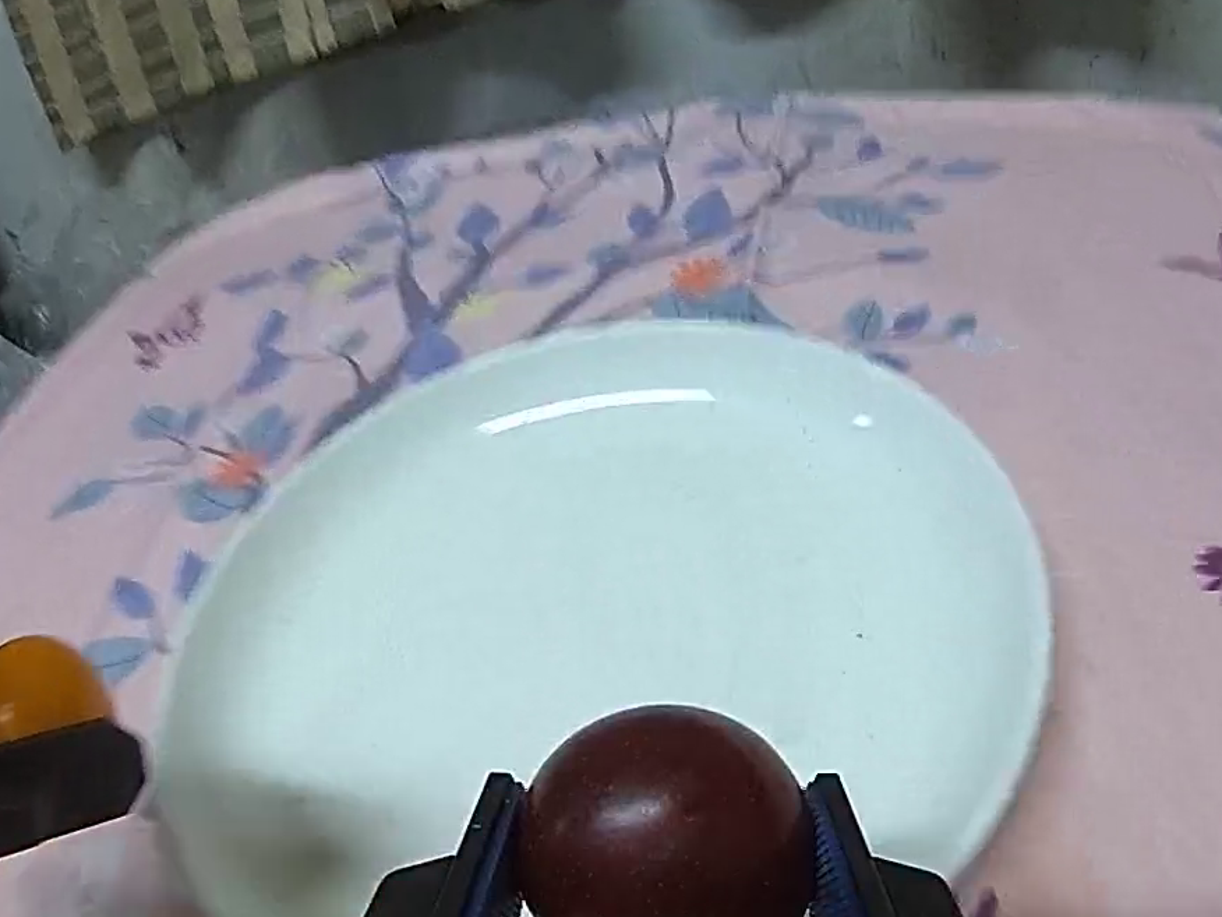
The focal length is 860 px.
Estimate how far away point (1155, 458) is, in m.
0.257
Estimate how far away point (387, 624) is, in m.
0.272
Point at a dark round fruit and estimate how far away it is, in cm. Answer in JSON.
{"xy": [664, 842], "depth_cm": 9.8}
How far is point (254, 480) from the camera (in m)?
0.352
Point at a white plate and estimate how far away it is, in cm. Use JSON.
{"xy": [579, 528], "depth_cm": 28.4}
